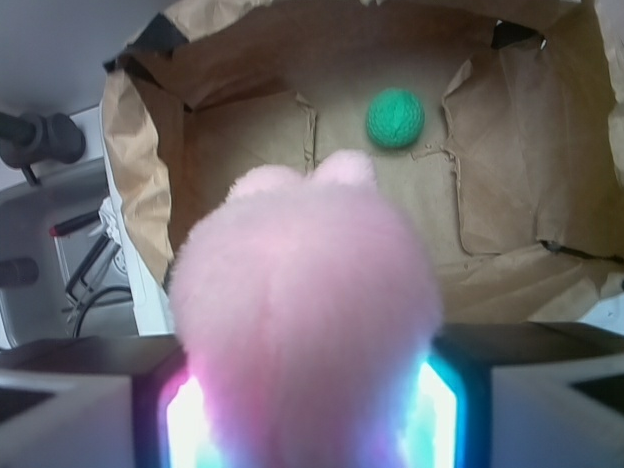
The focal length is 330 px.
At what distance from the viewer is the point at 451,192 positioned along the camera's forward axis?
0.810 feet

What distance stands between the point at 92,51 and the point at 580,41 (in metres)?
0.313

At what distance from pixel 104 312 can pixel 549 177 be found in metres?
0.431

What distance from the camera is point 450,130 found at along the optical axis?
9.36 inches

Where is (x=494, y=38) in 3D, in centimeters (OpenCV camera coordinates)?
(12.6, -13.5, 22.1)

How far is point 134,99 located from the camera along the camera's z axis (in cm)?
13.4

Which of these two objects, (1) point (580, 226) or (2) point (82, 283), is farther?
(2) point (82, 283)

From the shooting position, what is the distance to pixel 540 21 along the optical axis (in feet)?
0.515

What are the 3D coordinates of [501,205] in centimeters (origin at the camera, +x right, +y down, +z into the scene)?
(13.7, -2.1, 23.9)

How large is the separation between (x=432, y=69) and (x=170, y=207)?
20.5 cm

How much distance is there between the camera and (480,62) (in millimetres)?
229

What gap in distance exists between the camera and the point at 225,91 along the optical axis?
0.242 m

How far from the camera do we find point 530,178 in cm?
23.5

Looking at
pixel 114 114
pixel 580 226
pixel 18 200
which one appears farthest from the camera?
pixel 18 200

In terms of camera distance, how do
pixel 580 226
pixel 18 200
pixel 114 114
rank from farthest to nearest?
1. pixel 18 200
2. pixel 580 226
3. pixel 114 114

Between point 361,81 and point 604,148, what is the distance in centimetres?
15.9

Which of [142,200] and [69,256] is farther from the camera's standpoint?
[69,256]

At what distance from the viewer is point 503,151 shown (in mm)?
237

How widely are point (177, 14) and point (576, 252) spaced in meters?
0.254

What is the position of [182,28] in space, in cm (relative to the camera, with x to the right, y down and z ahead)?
(-5.5, -8.8, 13.5)

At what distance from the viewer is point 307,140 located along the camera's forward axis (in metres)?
0.259

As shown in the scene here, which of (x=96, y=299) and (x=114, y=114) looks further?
(x=96, y=299)

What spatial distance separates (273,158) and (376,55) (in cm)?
10.7
